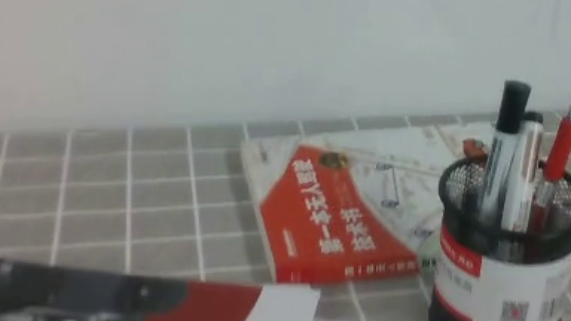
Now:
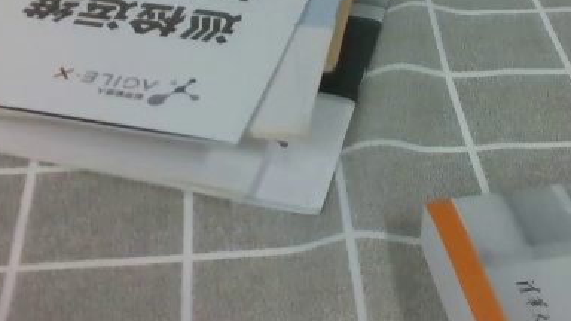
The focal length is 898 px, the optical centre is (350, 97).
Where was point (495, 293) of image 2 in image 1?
out of view
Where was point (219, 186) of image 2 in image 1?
out of view
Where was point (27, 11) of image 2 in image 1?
out of view
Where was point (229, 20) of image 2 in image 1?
out of view
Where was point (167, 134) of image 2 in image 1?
out of view
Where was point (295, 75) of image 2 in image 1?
out of view
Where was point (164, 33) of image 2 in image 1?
out of view
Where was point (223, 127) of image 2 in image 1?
out of view
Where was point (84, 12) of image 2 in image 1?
out of view
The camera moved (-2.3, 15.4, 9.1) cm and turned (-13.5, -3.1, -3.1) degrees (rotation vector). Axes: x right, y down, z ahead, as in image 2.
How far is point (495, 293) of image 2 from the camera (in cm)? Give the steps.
Same point in image 1: out of view, so can't triangulate
Depth by eye ≈ 24.1 cm
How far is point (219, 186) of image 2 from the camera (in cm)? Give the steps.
Same point in image 1: out of view, so can't triangulate
Depth by eye ≈ 28.3 cm
